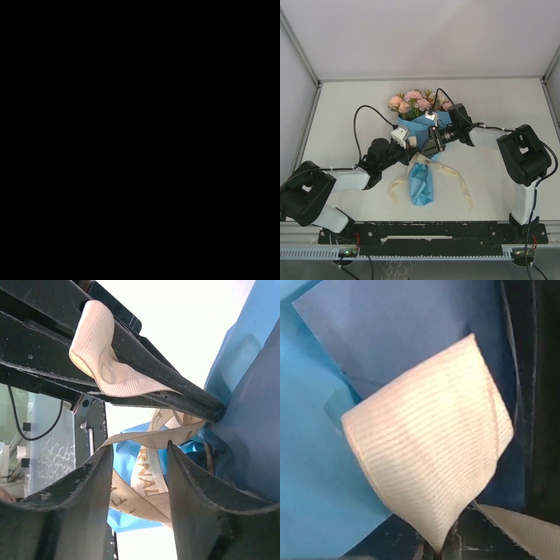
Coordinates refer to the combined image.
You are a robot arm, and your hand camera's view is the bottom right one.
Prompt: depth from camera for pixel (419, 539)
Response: About 0.090 m.

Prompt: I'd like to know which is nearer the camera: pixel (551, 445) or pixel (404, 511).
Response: Pixel (404, 511).

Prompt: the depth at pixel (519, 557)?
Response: About 0.079 m.

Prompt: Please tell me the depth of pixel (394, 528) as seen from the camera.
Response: About 0.095 m.

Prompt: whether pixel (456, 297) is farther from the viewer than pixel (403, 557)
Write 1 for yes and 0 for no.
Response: 1

